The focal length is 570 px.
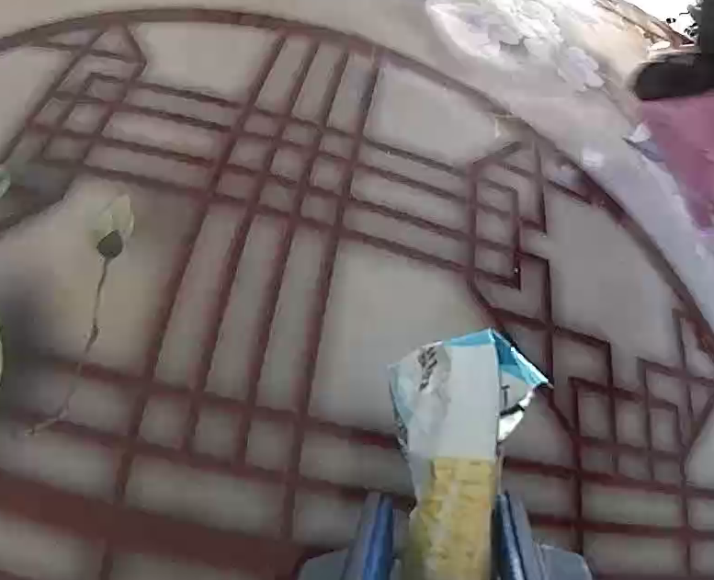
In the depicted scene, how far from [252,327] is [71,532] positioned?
0.074m

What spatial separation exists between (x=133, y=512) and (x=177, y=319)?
2.12 inches

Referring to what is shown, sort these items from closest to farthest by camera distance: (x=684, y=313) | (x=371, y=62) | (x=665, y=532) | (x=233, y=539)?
(x=233, y=539) → (x=665, y=532) → (x=684, y=313) → (x=371, y=62)

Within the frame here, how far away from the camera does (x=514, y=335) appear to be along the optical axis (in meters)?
0.181

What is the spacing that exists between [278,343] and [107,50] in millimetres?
147

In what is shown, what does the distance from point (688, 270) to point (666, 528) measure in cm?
12.7

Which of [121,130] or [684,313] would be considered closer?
[121,130]

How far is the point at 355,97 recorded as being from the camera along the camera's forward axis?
0.220m

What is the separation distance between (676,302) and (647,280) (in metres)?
0.017

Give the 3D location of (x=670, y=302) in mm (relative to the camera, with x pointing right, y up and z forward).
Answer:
(132, -3, 214)

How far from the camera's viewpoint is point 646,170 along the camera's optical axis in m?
0.262

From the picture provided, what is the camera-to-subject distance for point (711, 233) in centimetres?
25.4

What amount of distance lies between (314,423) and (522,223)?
11.4 centimetres

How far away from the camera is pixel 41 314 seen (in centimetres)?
14.2

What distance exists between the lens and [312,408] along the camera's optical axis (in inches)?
5.89

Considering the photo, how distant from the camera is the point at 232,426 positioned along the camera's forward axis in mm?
141

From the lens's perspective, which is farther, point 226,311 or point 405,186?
point 405,186

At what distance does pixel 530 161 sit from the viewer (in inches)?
9.13

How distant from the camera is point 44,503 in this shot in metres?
0.117

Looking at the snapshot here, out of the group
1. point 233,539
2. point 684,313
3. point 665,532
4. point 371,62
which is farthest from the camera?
point 371,62

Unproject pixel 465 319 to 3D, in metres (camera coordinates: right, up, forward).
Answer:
(0.035, -0.009, 0.179)

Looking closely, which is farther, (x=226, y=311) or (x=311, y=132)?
(x=311, y=132)

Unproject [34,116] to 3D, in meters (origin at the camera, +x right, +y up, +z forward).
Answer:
(-0.119, 0.066, 0.175)
